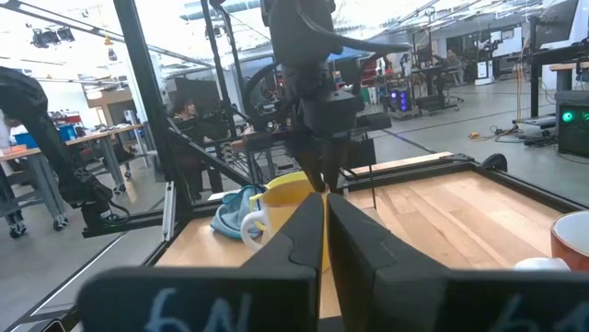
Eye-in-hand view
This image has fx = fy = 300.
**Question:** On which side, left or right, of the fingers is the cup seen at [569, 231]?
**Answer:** right

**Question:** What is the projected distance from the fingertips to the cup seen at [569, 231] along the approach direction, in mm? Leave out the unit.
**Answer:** 117

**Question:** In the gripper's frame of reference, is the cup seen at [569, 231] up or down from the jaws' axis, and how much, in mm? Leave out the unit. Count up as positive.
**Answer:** -82

